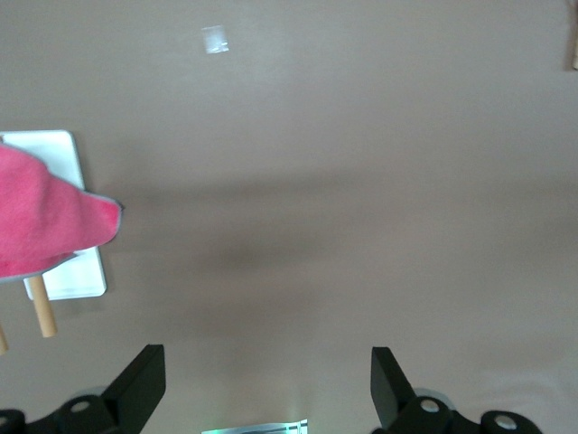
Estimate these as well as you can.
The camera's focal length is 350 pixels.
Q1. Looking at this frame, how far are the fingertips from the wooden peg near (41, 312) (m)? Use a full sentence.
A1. Right now, the wooden peg near (41, 312) is 0.383m from the gripper tips.

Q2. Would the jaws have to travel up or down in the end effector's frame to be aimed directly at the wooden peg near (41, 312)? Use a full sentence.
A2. For pointing at the wooden peg near (41, 312), the required vertical shift in the gripper frame is down.

